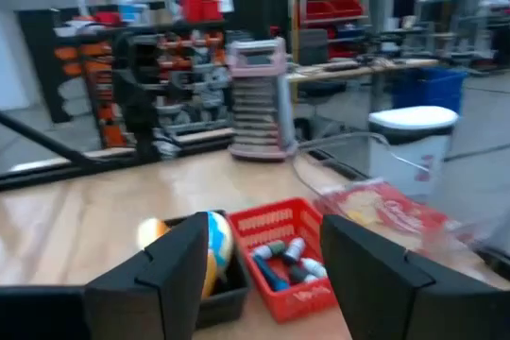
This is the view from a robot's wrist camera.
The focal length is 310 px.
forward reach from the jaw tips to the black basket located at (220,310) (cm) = 13.4
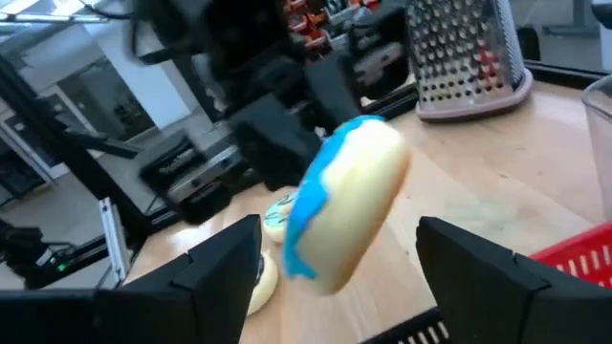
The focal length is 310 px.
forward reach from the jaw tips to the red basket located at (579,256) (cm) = 6.1
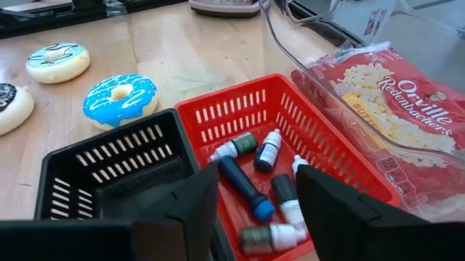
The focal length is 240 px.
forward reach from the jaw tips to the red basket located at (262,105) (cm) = 14.8
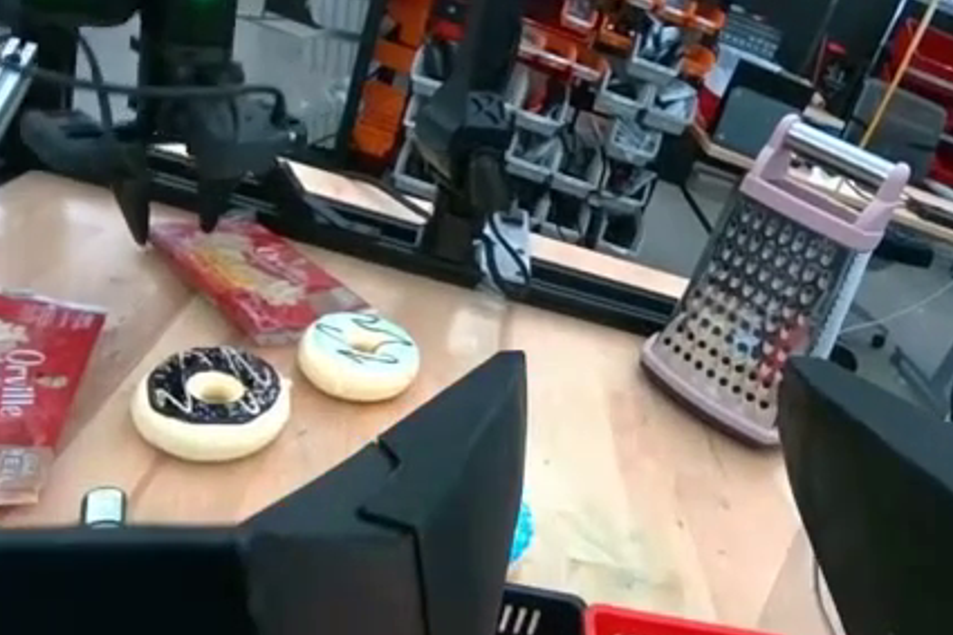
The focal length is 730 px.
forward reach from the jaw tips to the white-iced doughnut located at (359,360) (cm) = 34.1
